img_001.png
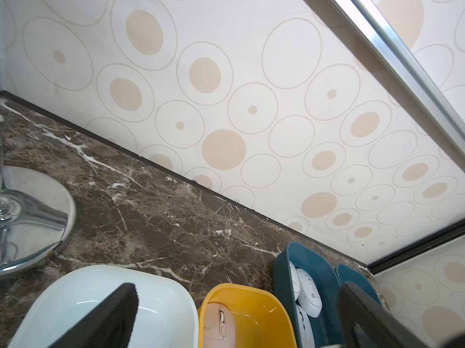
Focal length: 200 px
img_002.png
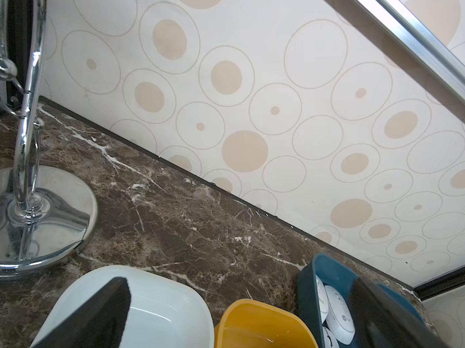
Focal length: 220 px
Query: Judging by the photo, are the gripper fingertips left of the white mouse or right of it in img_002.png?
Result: left
